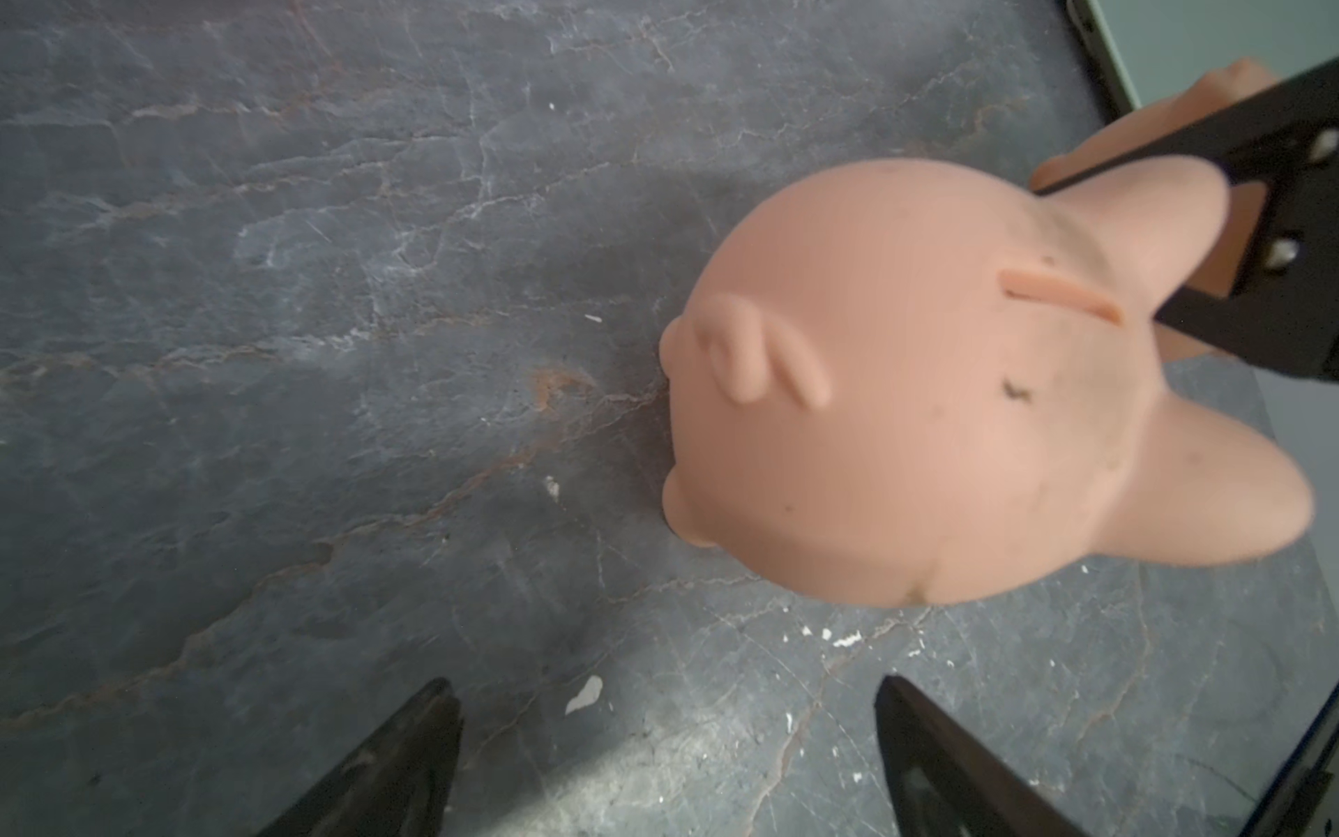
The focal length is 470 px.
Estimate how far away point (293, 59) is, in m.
0.128
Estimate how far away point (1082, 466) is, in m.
0.082
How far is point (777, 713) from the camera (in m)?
0.154
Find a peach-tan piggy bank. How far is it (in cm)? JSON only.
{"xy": [932, 425], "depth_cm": 7.7}
